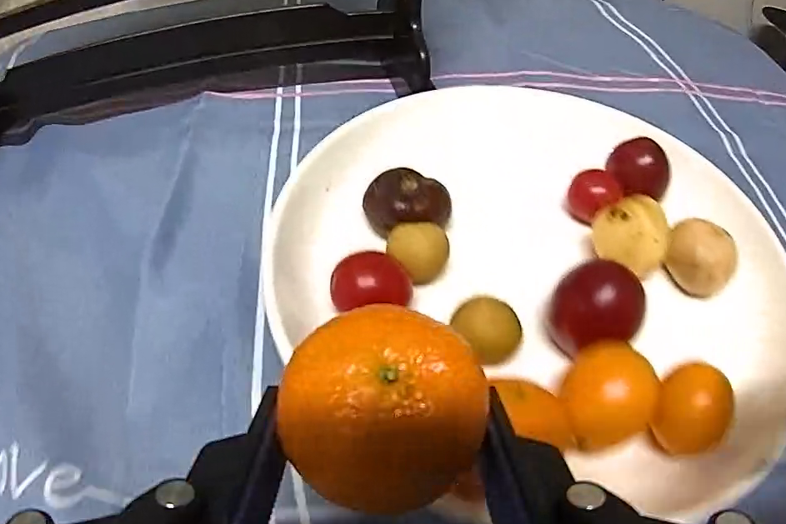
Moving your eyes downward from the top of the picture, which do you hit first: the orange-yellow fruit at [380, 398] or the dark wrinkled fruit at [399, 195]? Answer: the dark wrinkled fruit
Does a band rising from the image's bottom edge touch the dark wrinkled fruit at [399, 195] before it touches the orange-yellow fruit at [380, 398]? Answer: no
